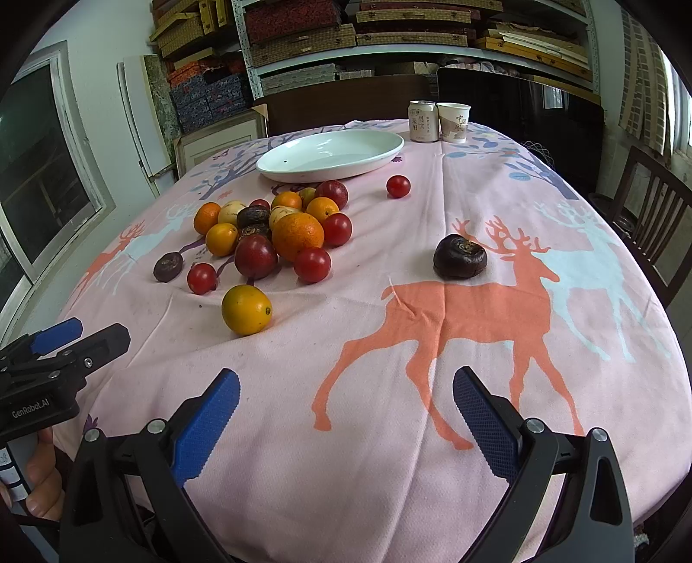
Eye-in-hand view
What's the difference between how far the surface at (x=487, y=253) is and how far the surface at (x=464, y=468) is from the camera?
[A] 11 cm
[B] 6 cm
[A]
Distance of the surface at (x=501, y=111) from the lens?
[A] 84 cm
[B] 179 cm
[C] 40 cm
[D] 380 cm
[B]
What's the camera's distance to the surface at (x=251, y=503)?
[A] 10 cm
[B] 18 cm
[A]
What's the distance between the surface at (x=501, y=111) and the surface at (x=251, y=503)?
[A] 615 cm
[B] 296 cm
[B]
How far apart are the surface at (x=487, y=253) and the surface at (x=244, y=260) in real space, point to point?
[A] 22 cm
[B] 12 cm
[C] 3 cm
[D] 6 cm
[A]
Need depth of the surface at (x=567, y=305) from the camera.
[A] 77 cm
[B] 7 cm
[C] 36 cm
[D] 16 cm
[D]
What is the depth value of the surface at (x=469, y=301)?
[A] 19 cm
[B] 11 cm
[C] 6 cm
[A]
